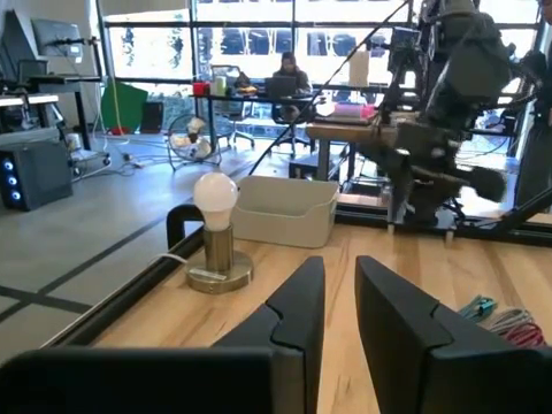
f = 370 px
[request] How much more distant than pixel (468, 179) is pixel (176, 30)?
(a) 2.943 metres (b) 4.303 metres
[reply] (b)
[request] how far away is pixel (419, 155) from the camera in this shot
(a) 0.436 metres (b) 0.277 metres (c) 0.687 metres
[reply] (a)
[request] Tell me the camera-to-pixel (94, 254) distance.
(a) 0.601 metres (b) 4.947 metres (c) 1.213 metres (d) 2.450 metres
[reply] (d)
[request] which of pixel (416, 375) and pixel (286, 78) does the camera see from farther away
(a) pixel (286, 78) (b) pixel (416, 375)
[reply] (a)
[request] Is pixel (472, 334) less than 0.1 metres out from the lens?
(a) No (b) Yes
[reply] (b)
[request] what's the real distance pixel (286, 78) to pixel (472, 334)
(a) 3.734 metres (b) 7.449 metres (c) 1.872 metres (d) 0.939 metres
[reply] (a)
